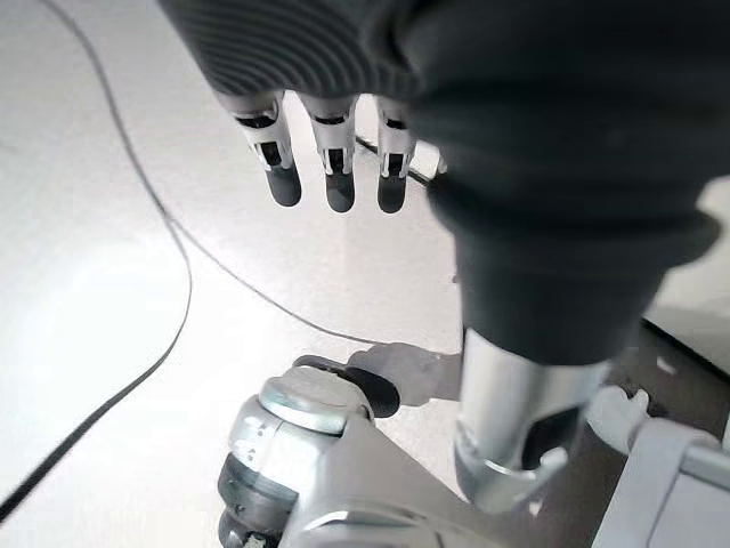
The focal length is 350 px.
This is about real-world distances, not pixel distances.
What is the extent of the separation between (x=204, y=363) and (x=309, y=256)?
257mm

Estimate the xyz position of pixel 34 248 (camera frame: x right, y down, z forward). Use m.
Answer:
(-0.561, -0.093, 0.608)

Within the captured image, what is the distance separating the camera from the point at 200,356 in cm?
59.4

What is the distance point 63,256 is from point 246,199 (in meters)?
0.327

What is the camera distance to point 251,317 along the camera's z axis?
0.607 metres

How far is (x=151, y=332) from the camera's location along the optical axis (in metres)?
0.595

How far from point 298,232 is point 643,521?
0.663 metres

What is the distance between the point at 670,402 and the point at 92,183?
1.104 m

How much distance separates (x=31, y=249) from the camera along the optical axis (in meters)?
0.607

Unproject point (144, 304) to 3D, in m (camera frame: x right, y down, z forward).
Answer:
(-0.368, 0.003, 0.601)

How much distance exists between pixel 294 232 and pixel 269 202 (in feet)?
0.237

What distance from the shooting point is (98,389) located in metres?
0.582

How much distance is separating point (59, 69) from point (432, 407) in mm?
934

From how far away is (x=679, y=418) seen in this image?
62.6 centimetres

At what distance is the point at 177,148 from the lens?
0.643 m

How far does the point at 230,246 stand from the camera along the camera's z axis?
625mm

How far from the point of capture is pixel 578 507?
585mm

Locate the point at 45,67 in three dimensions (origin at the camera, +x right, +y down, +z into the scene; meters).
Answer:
(-0.592, -0.441, 0.659)
